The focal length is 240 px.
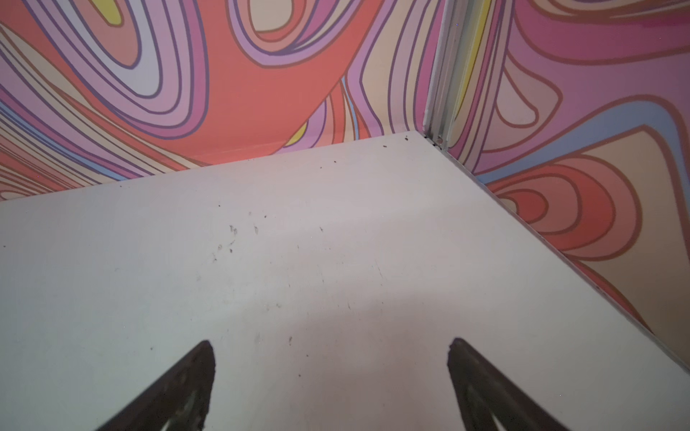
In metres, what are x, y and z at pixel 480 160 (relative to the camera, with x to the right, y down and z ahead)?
(0.233, -0.081, 0.382)

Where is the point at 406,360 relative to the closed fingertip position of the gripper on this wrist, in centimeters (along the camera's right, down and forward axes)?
(5.1, 4.4, 7.3)

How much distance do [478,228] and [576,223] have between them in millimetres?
116

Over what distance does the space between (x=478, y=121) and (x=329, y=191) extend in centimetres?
25.9

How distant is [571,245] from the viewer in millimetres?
272

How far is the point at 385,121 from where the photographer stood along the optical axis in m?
0.43

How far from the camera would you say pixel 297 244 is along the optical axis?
253 mm

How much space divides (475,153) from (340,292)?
32.6 cm

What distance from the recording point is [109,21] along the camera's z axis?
292mm

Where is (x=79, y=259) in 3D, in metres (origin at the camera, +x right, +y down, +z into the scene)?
(-0.274, 0.044, 0.260)

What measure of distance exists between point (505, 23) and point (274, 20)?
0.29 meters

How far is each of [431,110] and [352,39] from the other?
18.0cm

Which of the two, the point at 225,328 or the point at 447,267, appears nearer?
the point at 225,328

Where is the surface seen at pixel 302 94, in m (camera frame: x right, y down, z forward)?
(-0.048, -0.178, 0.383)

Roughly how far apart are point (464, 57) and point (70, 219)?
0.59 m

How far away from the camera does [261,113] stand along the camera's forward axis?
0.39 m

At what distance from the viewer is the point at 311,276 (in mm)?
223

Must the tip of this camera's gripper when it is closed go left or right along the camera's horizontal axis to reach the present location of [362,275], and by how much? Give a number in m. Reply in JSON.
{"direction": "right", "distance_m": 0.026}

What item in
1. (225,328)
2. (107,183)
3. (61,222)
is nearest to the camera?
(225,328)

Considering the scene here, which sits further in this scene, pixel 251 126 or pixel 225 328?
pixel 251 126

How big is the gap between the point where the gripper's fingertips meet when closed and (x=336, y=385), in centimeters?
8.5

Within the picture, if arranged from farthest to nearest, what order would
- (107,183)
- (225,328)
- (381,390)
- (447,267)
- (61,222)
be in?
(107,183), (61,222), (447,267), (225,328), (381,390)

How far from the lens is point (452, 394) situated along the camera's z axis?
15.3 centimetres

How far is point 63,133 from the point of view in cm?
34.9

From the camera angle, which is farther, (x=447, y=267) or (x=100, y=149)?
(x=100, y=149)

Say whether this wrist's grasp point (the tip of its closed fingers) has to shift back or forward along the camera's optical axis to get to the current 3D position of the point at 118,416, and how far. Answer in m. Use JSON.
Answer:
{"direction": "back", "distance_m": 0.038}

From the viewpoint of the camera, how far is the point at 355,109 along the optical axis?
0.41 meters
